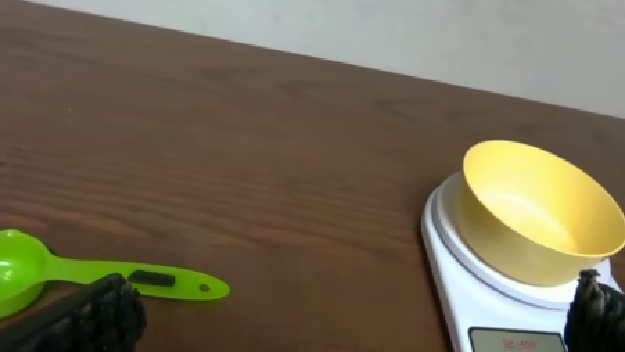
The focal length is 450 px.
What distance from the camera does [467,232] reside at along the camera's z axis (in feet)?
0.988

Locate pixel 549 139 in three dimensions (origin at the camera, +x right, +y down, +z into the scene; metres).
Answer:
(0.313, -0.048, 0.563)

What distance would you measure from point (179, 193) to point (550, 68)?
558mm

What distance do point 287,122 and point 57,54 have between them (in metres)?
0.239

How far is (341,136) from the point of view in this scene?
1.507ft

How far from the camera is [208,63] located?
52.6cm

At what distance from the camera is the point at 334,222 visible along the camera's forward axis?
35.7 centimetres

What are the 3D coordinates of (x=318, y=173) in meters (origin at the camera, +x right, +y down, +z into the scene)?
(0.006, -0.002, 0.403)

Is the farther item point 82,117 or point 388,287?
point 82,117

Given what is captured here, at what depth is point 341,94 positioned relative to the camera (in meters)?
0.534

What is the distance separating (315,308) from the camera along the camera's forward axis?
0.956 feet

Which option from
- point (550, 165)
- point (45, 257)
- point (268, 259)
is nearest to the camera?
point (45, 257)

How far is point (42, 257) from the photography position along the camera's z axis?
10.39 inches

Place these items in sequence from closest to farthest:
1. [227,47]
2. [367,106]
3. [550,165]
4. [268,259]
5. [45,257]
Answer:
[45,257], [268,259], [550,165], [367,106], [227,47]

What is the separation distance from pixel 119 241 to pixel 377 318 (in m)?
0.172

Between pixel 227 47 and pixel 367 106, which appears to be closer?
pixel 367 106

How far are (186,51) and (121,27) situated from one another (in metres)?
0.089

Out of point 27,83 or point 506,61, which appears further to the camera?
point 506,61

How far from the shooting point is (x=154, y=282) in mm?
275

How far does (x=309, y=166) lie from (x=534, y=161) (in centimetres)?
19.0

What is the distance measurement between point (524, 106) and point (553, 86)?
2.48 inches

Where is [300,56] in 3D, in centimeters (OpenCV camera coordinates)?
(-1.6, -16.0, 59.8)

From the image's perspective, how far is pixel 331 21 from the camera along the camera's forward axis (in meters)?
0.576
